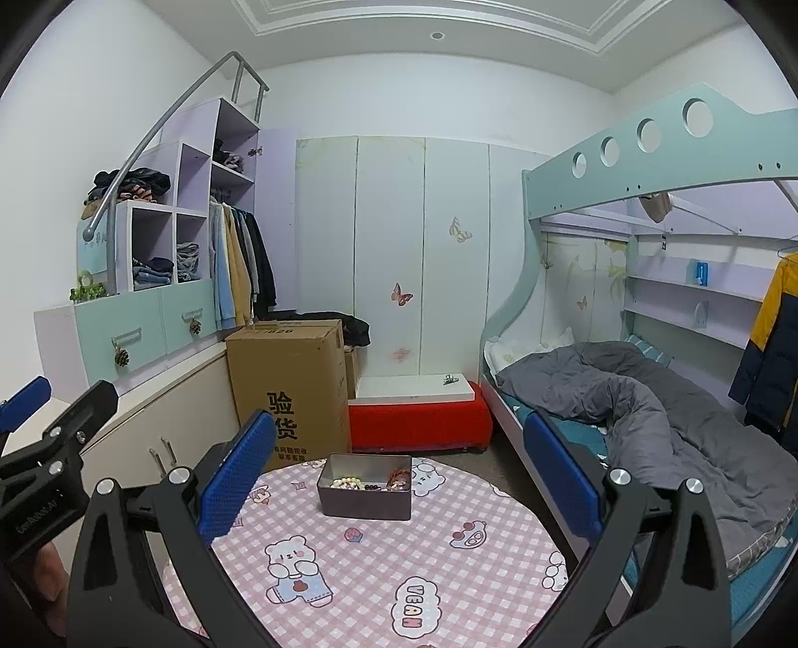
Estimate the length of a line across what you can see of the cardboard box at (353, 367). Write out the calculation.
Real span ≈ 26.8 cm
Edges: (353, 347), (353, 398)
Span in the image = 398 − 347 = 51 px
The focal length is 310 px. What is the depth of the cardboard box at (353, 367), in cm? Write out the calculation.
Depth = focal length × real span ÷ span in the image = 310 × 26.8 ÷ 51 = 162.9 cm
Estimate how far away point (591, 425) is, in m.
1.091
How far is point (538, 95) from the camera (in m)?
1.532
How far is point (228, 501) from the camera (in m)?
0.069
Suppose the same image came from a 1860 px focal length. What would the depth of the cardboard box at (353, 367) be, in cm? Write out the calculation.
Depth = focal length × real span ÷ span in the image = 1860 × 26.8 ÷ 51 = 977.4 cm
